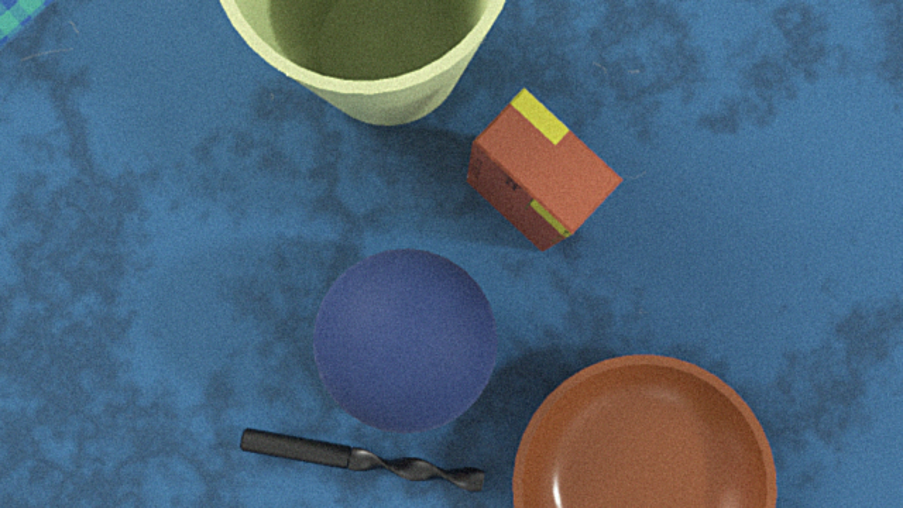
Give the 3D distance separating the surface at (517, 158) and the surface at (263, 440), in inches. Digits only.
5.4
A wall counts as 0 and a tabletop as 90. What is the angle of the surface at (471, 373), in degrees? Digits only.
38
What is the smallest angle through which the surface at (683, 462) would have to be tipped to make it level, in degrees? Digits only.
0
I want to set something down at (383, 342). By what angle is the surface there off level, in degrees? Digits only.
9
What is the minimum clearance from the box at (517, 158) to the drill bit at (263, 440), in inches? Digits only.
2.9
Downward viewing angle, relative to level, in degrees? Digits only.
87
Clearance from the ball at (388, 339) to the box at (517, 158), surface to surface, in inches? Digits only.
0.9
